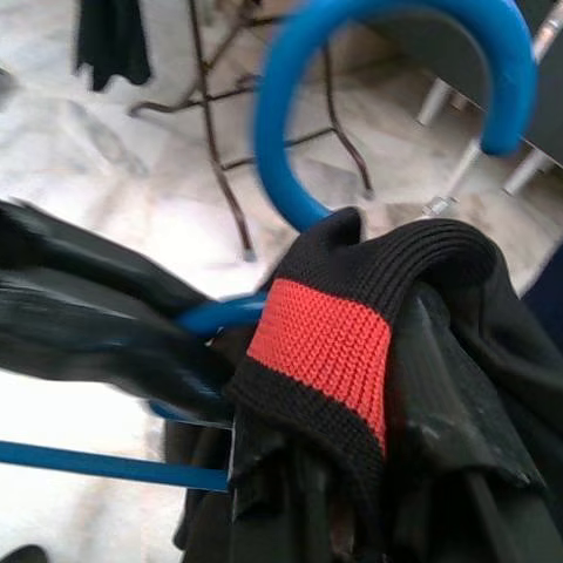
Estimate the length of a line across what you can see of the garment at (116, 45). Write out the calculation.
Actual size ~ 11.1 cm
Edge pixels: (76, 45), (146, 45)
Size in the image = 146 - 76 = 70 px
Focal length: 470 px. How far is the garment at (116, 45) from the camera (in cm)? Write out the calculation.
Distance from the camera = focal length * actual size / size in the image = 470 * 11.1 / 70 = 74.5 cm
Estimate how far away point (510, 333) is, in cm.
9.6
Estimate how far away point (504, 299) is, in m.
0.092
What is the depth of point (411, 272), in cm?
7.0
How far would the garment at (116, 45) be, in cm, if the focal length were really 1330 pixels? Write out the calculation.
Distance from the camera = focal length * actual size / size in the image = 1330 * 11.1 / 70 = 210.9 cm
